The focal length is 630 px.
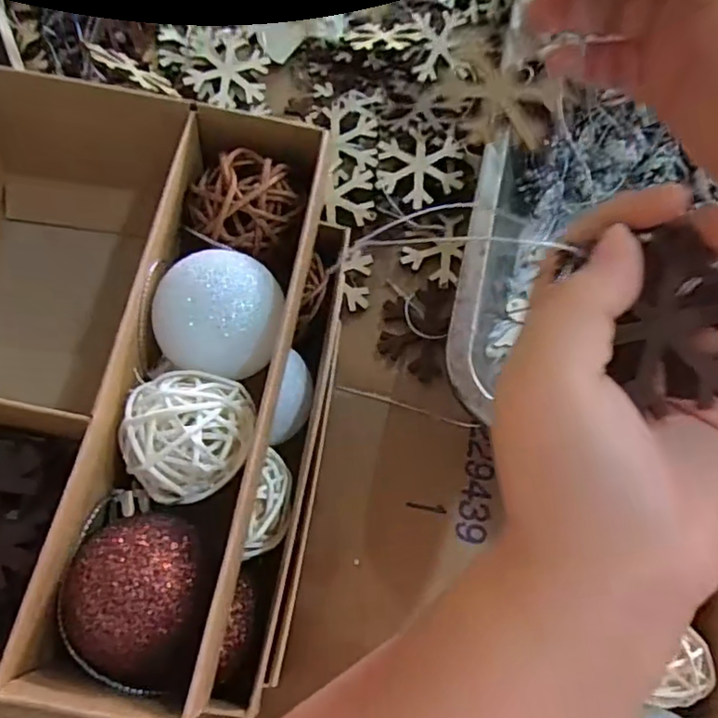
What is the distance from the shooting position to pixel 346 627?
0.285 metres

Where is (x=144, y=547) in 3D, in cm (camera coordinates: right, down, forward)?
(-5.0, 4.4, 14.8)

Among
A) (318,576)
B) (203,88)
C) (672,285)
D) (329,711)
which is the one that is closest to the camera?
(672,285)

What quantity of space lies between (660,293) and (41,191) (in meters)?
0.204

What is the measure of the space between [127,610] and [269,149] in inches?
5.34

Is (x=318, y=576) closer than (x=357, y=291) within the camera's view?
Yes

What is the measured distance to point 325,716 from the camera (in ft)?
0.691

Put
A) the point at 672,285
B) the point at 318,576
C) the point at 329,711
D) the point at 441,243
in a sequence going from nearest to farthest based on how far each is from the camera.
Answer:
the point at 672,285
the point at 329,711
the point at 318,576
the point at 441,243

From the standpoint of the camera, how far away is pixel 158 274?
0.181m

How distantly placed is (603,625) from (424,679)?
2.38 inches

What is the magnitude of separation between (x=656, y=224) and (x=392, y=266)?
0.640 ft

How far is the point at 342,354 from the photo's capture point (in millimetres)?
343

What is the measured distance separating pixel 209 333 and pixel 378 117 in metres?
0.269

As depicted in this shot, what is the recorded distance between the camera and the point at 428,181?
14.64 inches

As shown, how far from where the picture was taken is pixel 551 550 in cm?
16.7

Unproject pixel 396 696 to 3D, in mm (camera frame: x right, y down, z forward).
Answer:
(12, 106, 198)

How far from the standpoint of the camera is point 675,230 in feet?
0.585

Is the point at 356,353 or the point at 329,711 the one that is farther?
the point at 356,353

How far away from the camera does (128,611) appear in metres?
0.142

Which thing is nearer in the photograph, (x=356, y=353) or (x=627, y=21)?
(x=627, y=21)

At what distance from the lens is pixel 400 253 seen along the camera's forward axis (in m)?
0.368

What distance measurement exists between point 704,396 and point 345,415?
0.184 meters

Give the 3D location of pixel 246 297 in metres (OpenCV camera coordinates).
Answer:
(-0.031, -0.017, 0.173)
